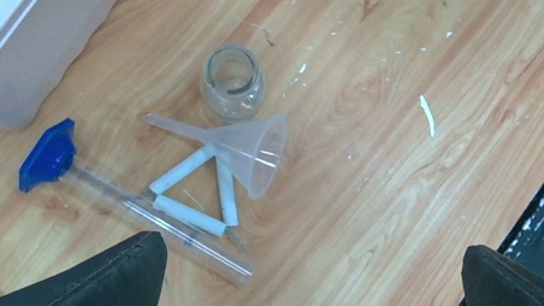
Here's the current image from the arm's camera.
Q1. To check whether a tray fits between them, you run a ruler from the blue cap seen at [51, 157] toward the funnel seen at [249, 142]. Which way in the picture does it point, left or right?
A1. right

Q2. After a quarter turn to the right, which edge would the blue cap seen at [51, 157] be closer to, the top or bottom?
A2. top

